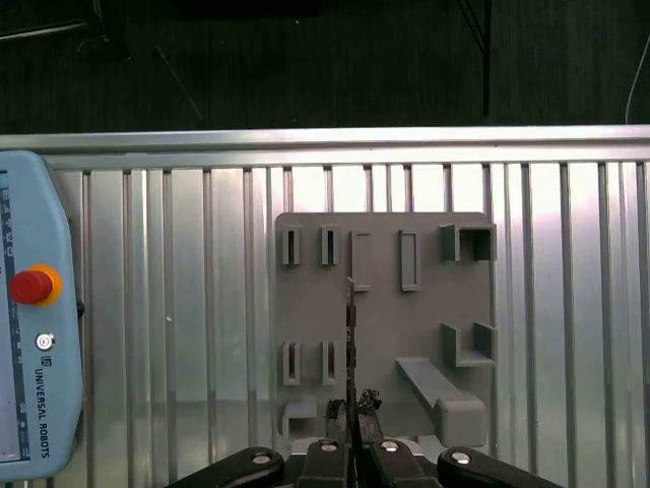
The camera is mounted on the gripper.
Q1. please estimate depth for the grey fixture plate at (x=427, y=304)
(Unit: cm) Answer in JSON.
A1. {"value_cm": 39.0}

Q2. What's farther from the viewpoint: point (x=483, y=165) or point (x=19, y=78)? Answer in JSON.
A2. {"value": "point (x=19, y=78)"}

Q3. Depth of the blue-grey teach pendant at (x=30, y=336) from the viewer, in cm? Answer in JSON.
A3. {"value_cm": 35.2}

